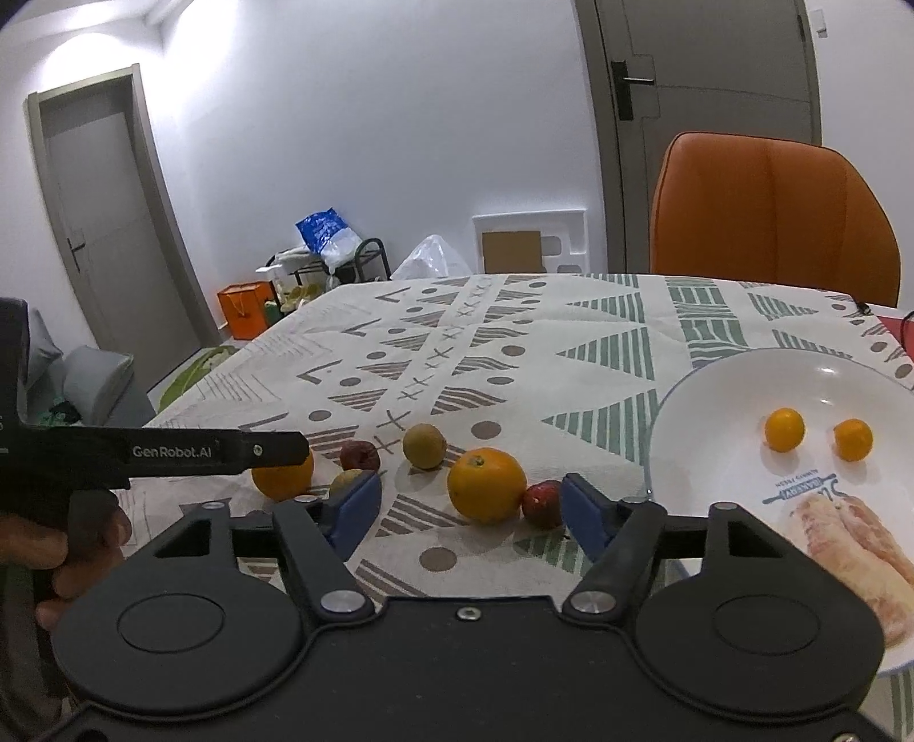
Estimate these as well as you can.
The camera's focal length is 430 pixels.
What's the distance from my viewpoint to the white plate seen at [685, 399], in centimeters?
20.8 centimeters
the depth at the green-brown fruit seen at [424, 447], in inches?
9.5 inches
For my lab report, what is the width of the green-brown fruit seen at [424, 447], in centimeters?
2.6 centimeters
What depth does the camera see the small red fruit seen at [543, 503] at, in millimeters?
190 millimeters
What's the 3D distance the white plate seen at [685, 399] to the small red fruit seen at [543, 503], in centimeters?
9.6 centimeters
